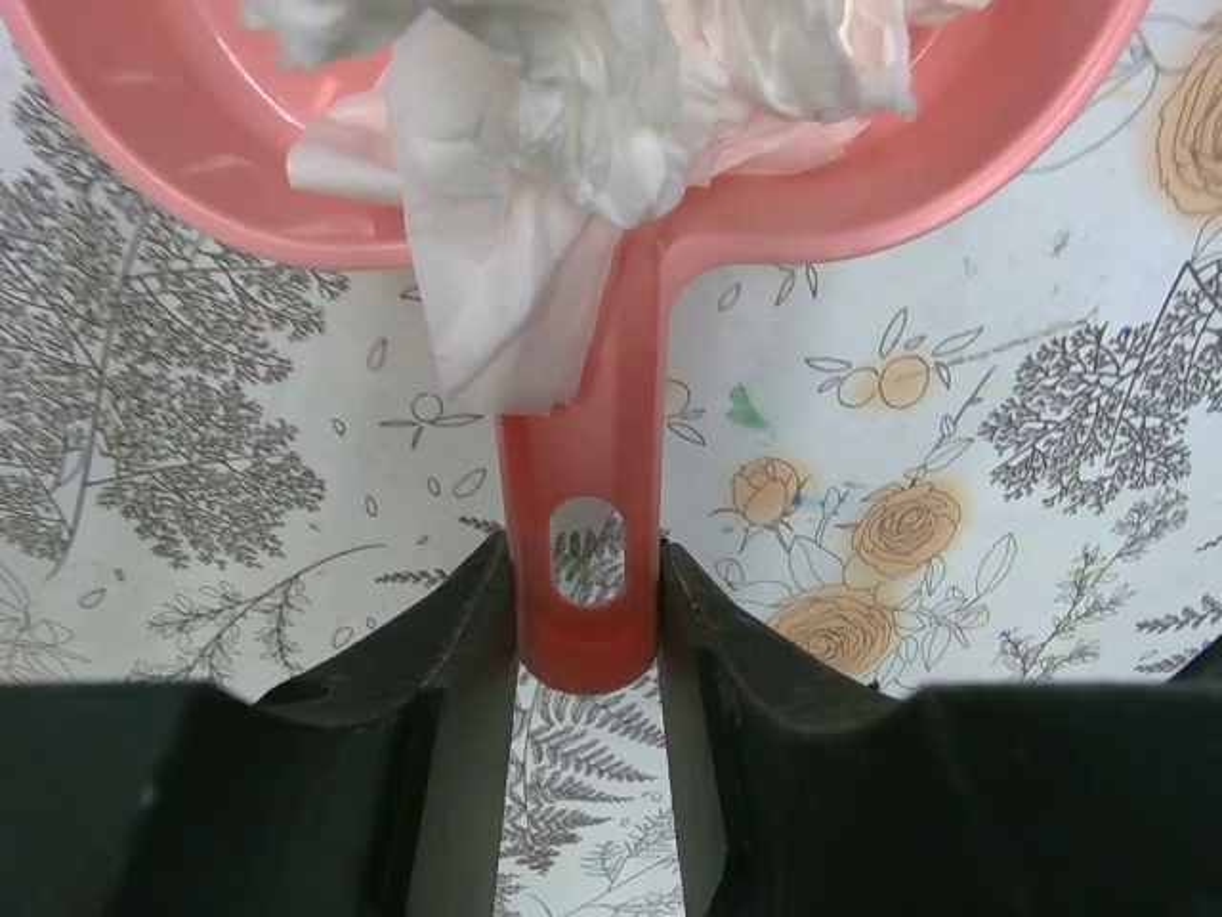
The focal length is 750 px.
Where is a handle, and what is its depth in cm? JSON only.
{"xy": [596, 447], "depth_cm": 11.8}
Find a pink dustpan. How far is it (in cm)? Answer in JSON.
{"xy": [180, 94], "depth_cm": 10.7}
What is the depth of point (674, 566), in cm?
12.5
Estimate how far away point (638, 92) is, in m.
0.087
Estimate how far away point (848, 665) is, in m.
0.211
